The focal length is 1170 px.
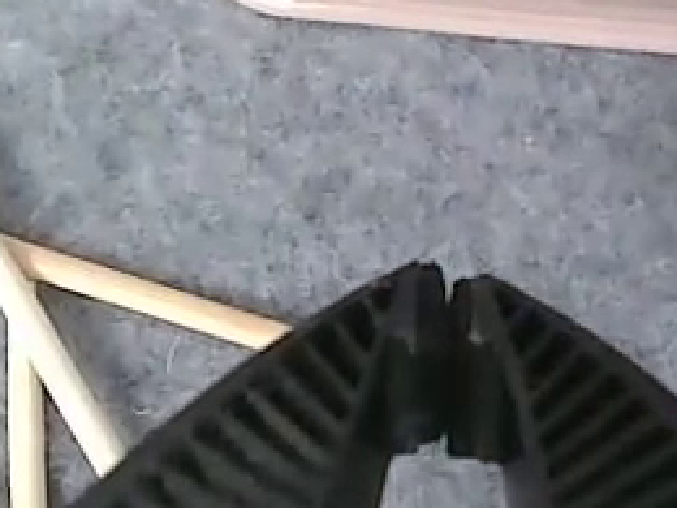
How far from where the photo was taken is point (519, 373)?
0.374 feet

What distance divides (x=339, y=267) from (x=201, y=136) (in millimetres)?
35

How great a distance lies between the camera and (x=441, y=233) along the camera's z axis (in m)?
0.211

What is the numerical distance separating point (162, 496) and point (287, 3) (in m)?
0.128

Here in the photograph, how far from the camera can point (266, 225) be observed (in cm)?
21.6

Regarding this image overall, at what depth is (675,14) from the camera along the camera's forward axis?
0.185 metres

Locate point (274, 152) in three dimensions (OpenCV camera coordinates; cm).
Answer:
(-1.1, -1.8, 21.6)

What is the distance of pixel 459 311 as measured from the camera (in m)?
0.131

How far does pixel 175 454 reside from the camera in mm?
105

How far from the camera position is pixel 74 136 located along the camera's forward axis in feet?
0.730

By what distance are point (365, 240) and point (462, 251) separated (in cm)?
1.7

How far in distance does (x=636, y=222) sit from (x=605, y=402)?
102 millimetres

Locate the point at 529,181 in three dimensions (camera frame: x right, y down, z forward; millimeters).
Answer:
(34, -13, 208)

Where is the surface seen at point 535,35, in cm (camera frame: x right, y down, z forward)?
(3.4, -3.9, 20.5)

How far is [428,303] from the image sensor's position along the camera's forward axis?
13.1 cm

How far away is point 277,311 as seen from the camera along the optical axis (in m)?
0.215

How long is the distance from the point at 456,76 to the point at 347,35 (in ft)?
0.071

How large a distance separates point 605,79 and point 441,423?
100mm
